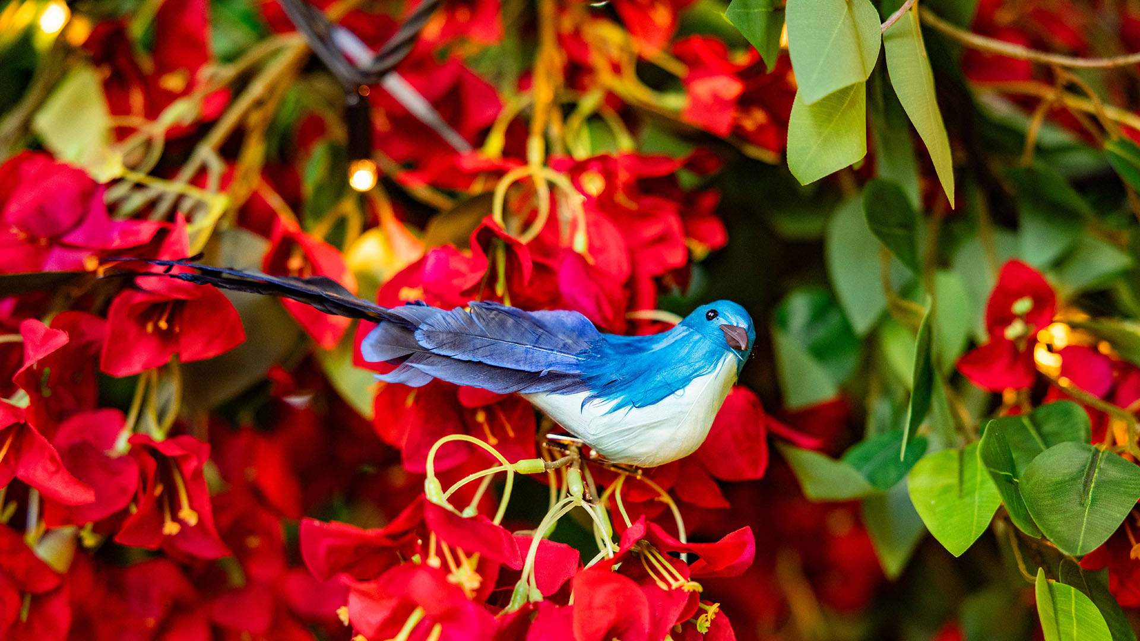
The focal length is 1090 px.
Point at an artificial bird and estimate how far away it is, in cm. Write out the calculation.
Position in the image: (541, 359)
Edges: (127, 259), (724, 396)
Apparent size = sqrt((724 - 127)^2 + (396 - 259)^2) = 613 px
Actual size ≈ 16.6 cm
Depth = focal length * actual size / apparent size = 1090 * 16.6 / 613 = 29.5 cm
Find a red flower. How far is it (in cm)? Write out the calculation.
Position in the image: (168, 320)
Edges: (100, 354), (221, 293)
Apparent size = sqrt((221 - 100)^2 + (354 - 293)^2) = 136 px
Actual size ≈ 4.1 cm
Depth = focal length * actual size / apparent size = 1090 * 4.1 / 136 = 32.9 cm
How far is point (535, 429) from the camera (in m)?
0.329
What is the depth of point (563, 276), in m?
0.325
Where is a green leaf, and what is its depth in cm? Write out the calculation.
Position in the image: (918, 94)
Edges: (899, 18), (952, 205)
Apparent size = sqrt((952 - 899)^2 + (205 - 18)^2) = 194 px
Actual size ≈ 5.4 cm
Depth = focal length * actual size / apparent size = 1090 * 5.4 / 194 = 30.3 cm
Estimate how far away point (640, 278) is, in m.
0.349
